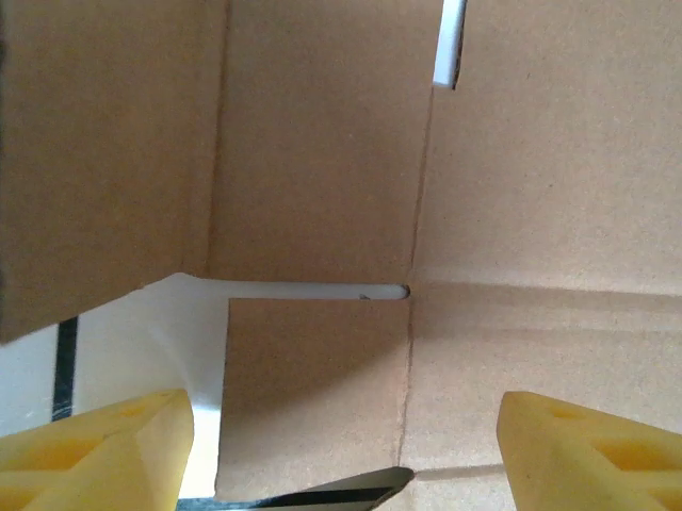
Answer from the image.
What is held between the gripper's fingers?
Nothing that can be seen
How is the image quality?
The image is somewhat soft and grainy, but the main shapes are clear.
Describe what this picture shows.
A sheet of brown cardboard with fold lines and cut slots, like an unfolded box, lies over a pale surface, with two yellow gripper fingers at the bottom corners.
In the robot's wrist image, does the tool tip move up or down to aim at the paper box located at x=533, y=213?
up
